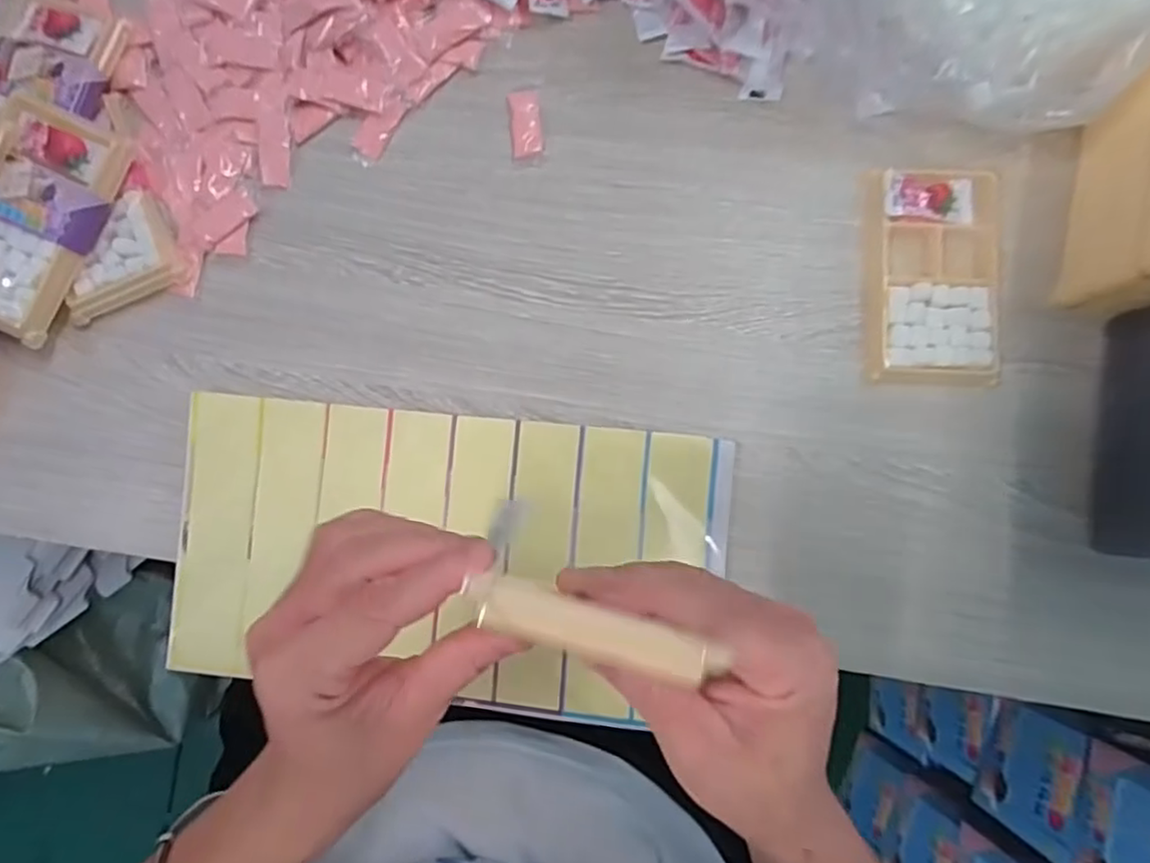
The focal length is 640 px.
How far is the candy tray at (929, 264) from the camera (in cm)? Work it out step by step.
Endpoints: (930, 169), (929, 384)
True span: about 13.2 cm
Apparent span = sqrt((930 - 929)^2 + (384 - 169)^2) = 215 px
Distance from the camera = focal length * true span / apparent span = 640 * 13.2 / 215 = 39.3 cm
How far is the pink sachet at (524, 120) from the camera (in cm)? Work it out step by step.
Endpoints: (521, 90), (529, 159)
True span: about 4.5 cm
Apparent span = sqrt((529 - 521)^2 + (159 - 90)^2) = 69 px
Distance from the camera = focal length * true span / apparent span = 640 * 4.5 / 69 = 41.7 cm
